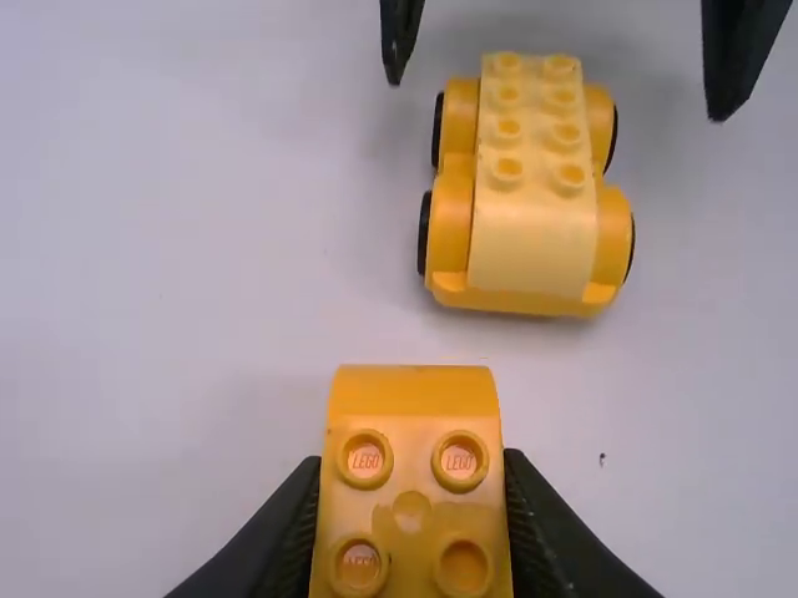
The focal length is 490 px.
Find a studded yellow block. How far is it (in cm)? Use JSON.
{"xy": [412, 523], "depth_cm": 8.0}
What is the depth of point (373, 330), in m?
0.15
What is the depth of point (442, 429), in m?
0.09
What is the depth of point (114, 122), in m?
0.20
